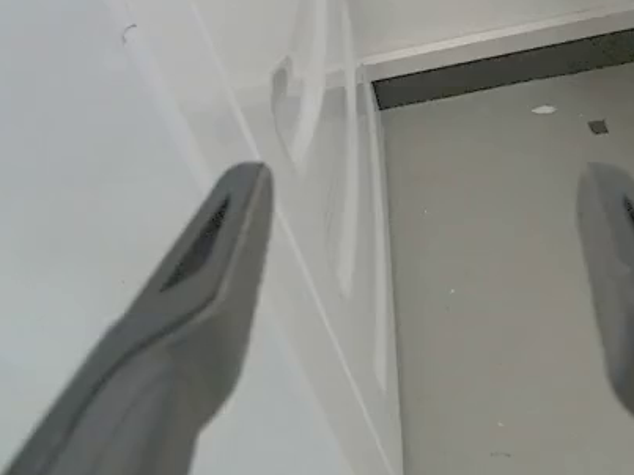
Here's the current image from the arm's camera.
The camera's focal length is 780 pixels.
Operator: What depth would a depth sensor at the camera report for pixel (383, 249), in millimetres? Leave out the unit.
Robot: 662
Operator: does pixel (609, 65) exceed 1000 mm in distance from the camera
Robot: no
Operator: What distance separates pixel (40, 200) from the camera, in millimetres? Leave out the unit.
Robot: 268
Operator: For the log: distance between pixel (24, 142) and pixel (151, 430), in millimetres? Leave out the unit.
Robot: 197
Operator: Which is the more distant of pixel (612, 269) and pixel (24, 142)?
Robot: pixel (24, 142)
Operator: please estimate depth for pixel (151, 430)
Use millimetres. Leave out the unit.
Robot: 75
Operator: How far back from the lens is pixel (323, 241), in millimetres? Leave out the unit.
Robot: 412
